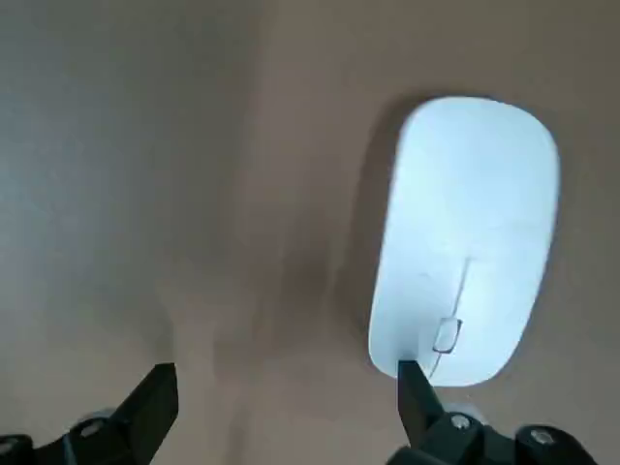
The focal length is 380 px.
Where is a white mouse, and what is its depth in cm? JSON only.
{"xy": [475, 189], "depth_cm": 13.6}
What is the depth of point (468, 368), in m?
0.150
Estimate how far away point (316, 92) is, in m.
0.146
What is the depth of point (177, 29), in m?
0.143
